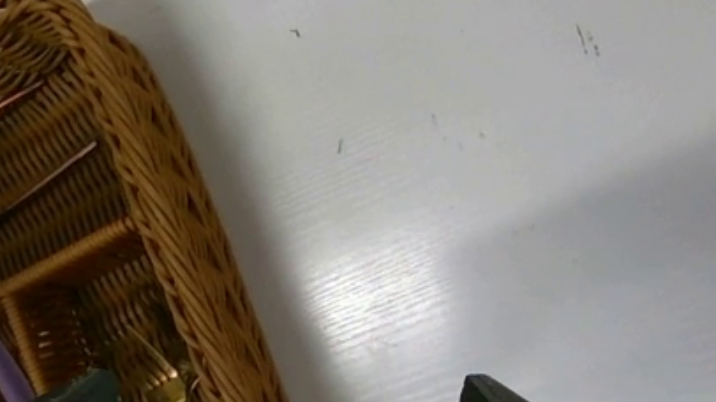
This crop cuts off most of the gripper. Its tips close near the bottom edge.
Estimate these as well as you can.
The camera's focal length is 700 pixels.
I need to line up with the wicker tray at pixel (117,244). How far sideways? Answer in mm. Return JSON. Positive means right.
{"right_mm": -88}
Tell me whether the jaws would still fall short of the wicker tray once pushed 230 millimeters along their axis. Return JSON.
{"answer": false}
